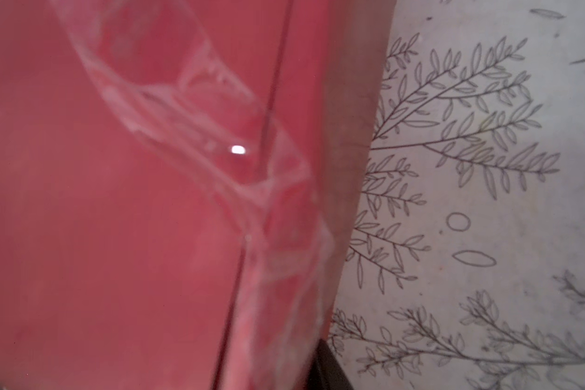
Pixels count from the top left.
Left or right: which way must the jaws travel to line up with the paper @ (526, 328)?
Right.

